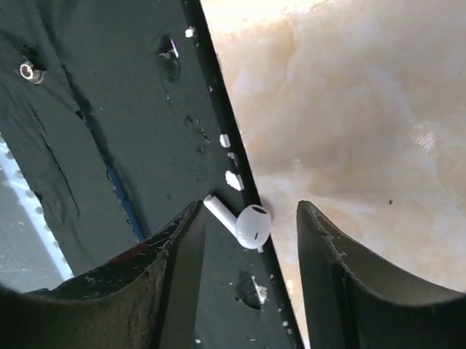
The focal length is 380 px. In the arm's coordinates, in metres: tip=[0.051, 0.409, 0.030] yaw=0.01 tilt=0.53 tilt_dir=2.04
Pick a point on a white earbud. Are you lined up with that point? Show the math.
White earbud: pixel (249, 226)
Where the gripper would land: (261, 187)
Gap right in the picture ≈ -0.003 m
Gap up in the picture ≈ -0.016 m
Picture right, in the arm's axes = (cos(yaw), sin(yaw)) = (cos(0.01), sin(0.01)) = (1.000, 0.010)
Picture up, in the arm's axes = (-sin(yaw), cos(yaw)) = (-0.010, 1.000)
Move = gap right × picture right + gap up × picture up = -0.003 × (1.000, 0.010) + (-0.016) × (-0.010, 1.000) = (-0.003, -0.016) m
New position = tip + move = (0.051, 0.409) + (-0.003, -0.016) = (0.048, 0.393) m
Length of the move = √((-0.003)² + (-0.016)²) = 0.016 m
Lined up (within 0.02 m)? 0.016 < 0.02, so yes
